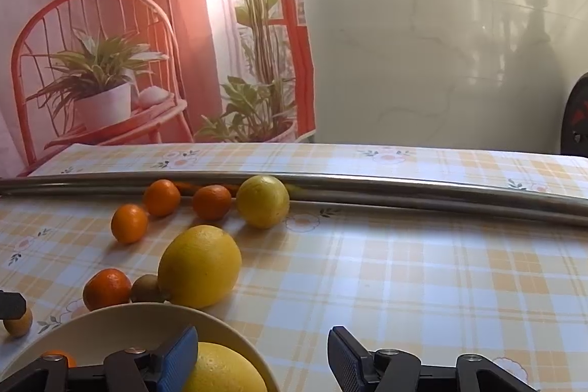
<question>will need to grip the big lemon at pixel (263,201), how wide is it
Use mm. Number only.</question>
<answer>45</answer>
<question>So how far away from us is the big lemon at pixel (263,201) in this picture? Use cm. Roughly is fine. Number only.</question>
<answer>32</answer>
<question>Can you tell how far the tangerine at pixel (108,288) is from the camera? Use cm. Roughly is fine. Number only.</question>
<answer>26</answer>
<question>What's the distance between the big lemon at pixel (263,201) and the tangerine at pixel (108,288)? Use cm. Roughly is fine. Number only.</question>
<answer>14</answer>
